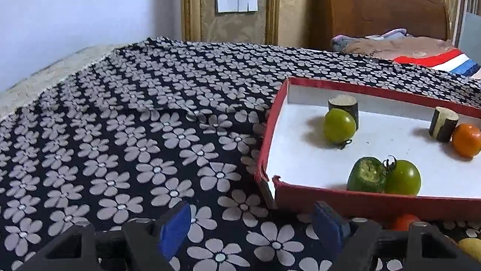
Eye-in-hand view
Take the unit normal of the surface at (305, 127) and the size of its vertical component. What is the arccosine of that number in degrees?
~3°

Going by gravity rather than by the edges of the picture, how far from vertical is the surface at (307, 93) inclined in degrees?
~7°

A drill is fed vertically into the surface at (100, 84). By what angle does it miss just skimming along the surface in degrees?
~90°

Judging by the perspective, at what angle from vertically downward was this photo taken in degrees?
~58°

